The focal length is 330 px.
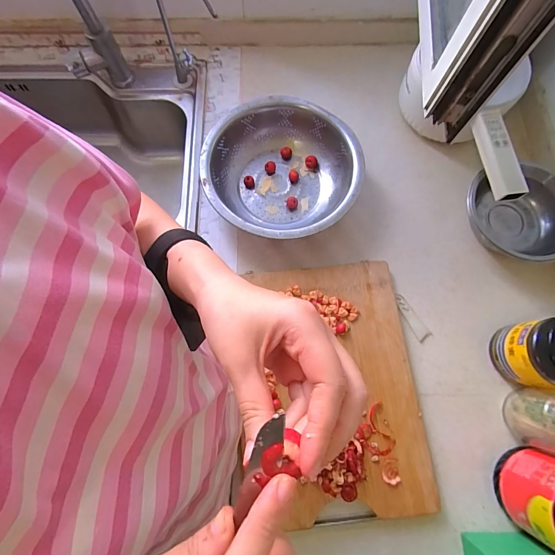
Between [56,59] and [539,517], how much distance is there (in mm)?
1126

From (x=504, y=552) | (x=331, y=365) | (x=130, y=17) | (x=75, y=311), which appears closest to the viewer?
(x=331, y=365)

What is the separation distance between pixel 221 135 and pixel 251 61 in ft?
0.879

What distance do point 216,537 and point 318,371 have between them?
0.096m

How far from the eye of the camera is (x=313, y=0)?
65.1 centimetres

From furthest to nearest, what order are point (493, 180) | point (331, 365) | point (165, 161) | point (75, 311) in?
point (165, 161)
point (493, 180)
point (75, 311)
point (331, 365)

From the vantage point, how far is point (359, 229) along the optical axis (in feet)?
2.006

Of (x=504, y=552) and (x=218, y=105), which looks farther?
(x=218, y=105)

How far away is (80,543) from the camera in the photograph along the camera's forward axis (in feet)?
0.668

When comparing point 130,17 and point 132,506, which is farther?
point 130,17

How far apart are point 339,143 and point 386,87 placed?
0.220 meters

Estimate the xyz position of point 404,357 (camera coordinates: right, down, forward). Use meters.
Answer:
(0.201, 0.125, 0.547)

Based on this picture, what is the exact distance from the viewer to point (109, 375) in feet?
0.709

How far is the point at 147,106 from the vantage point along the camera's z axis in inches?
27.90

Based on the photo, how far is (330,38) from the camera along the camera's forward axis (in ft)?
2.375

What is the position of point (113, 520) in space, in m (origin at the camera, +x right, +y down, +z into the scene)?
(-0.107, 0.157, 0.222)

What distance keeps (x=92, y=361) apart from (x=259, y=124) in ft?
1.786

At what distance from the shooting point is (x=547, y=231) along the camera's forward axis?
585mm

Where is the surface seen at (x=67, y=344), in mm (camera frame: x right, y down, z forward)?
(-124, 39, 195)

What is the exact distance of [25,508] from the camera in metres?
0.177

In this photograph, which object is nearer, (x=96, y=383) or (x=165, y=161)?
(x=96, y=383)

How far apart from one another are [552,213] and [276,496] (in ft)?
2.238

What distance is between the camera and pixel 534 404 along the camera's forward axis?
49.4 cm
